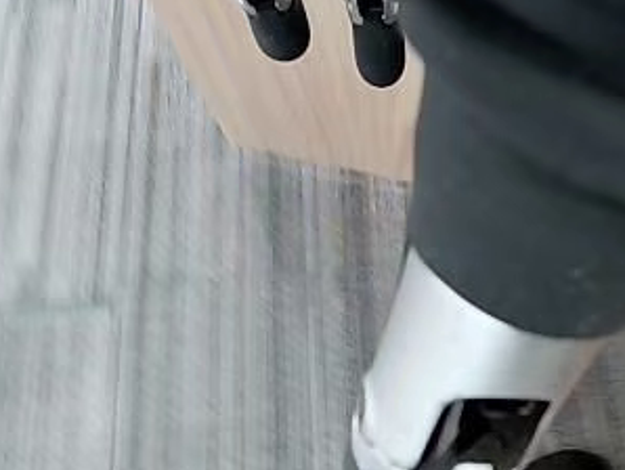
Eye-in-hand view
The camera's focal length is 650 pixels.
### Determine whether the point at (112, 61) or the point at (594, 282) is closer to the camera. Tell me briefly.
The point at (594, 282), by the look of it.

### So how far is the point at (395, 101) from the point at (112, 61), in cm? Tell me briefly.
approx 40.8 cm

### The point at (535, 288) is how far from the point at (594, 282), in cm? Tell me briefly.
Somewhere around 0.8 cm.

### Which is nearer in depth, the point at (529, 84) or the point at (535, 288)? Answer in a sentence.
The point at (529, 84) is nearer the lens.

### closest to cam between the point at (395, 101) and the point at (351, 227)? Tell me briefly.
The point at (395, 101).

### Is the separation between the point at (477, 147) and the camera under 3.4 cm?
no

